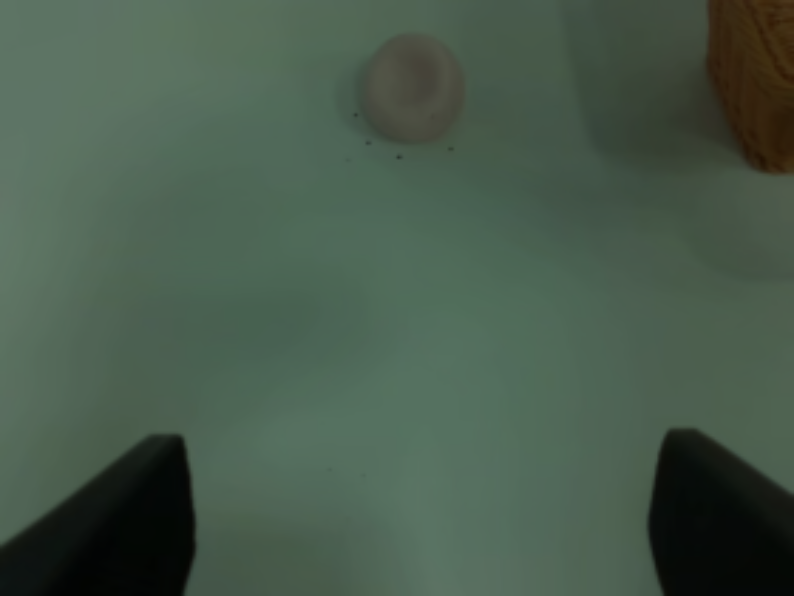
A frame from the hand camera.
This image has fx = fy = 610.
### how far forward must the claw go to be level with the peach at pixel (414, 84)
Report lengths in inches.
14.6

